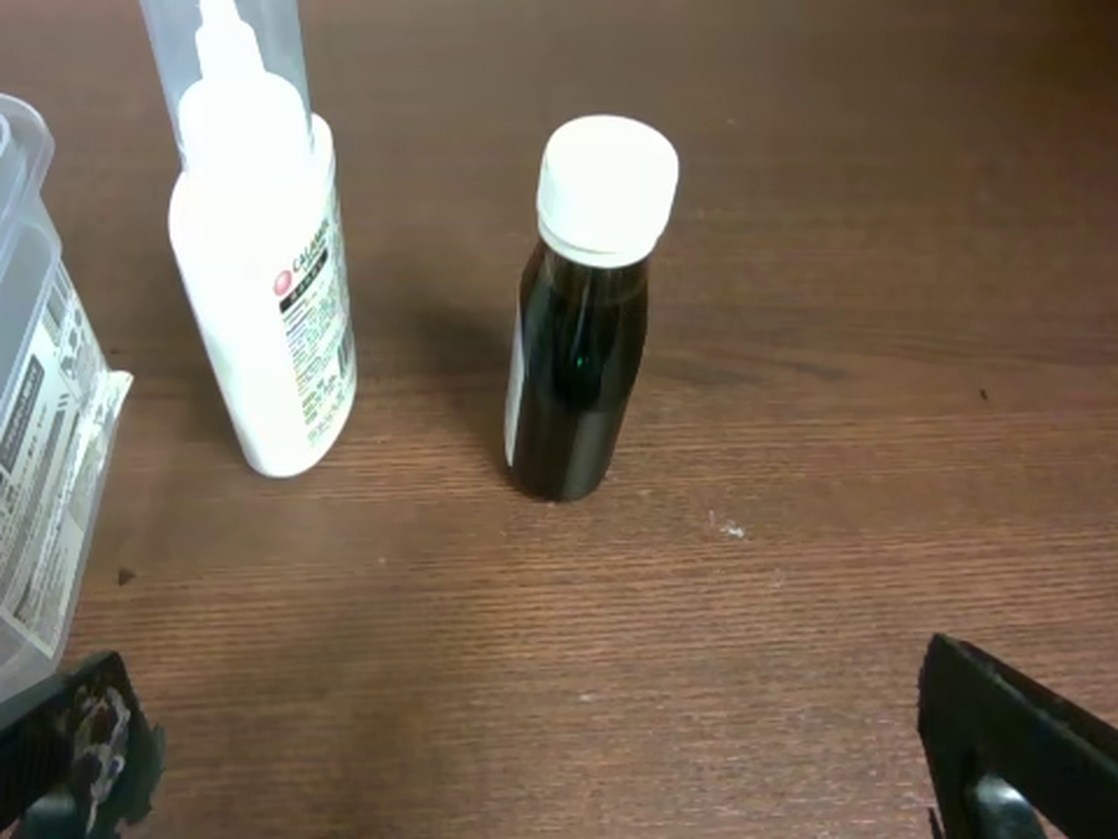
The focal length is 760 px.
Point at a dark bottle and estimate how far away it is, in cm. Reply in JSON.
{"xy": [609, 175], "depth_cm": 16.2}
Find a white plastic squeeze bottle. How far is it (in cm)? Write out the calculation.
Position in the image: (257, 224)
Edges: (174, 243), (338, 223)
Apparent size = sqrt((338 - 174)^2 + (243 - 223)^2) = 165 px
Actual size ≈ 3.9 cm
Depth = focal length * actual size / apparent size = 760 * 3.9 / 165 = 18.0 cm
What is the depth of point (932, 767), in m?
0.084
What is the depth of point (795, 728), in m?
0.202
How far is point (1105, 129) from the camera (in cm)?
39.9
